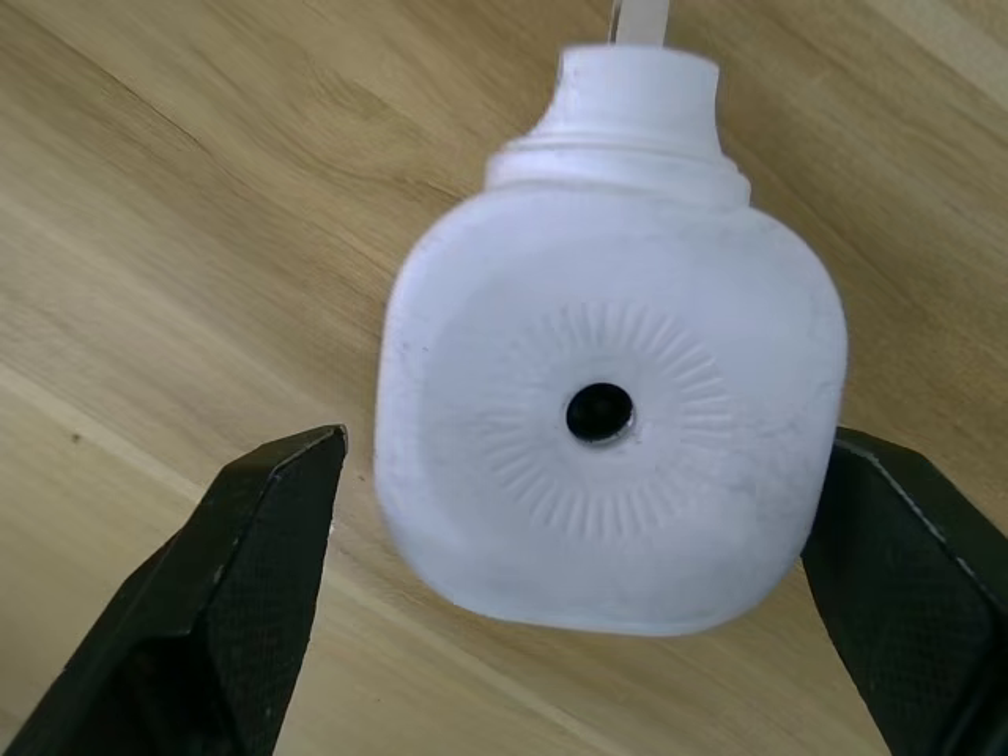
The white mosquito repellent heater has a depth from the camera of 3.2 inches.
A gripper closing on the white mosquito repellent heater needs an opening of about 2.2 inches.
